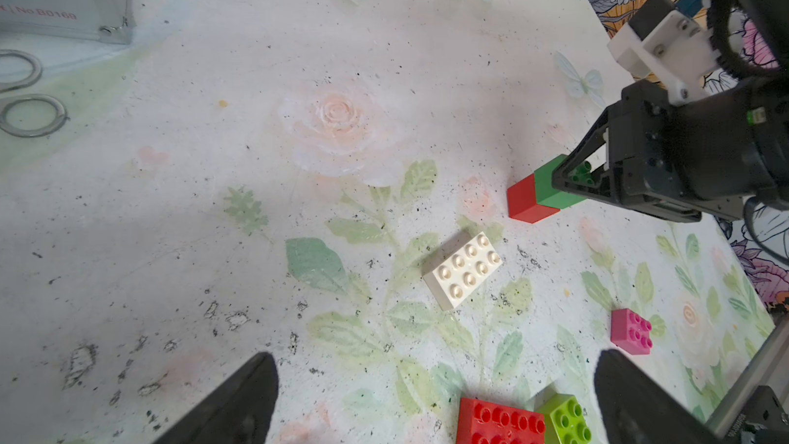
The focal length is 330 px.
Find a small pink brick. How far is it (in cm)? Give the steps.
Position in the image: (632, 328)
Edge pixels: (611, 331), (649, 331)
Size in pixels = 649 - 611 = 38 px
Actual size ~ 3.8 cm
Depth = focal length * actual size / size in pixels = 330 * 3.8 / 38 = 33.0 cm
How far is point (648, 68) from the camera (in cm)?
24.5
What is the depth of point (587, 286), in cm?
35.2
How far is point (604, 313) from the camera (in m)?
0.35
